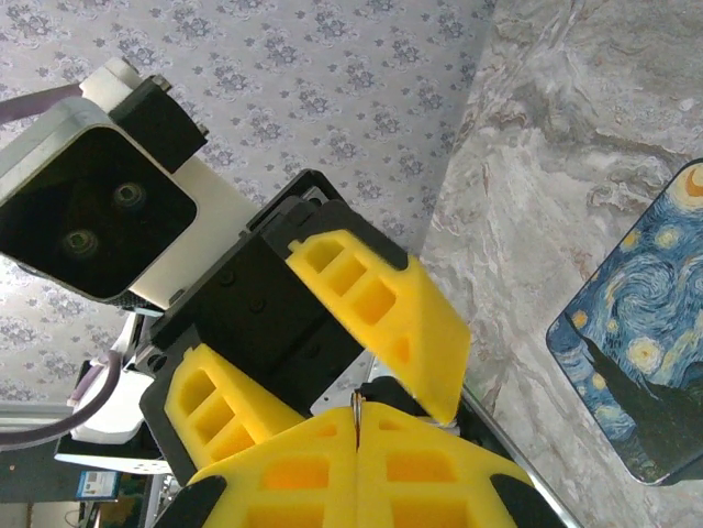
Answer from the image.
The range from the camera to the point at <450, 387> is 4.1 inches.
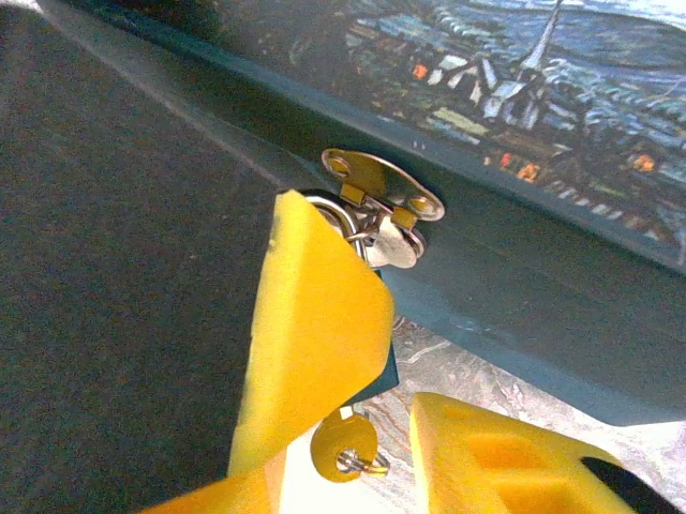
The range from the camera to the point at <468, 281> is 3.6 inches.
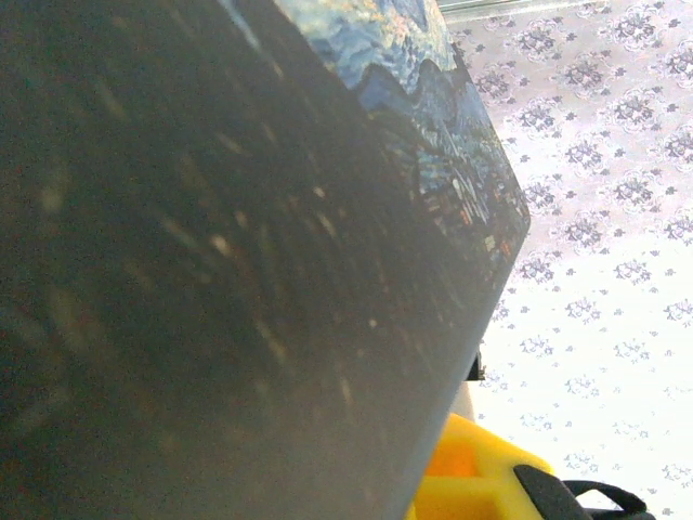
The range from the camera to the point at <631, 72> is 23.9 inches.
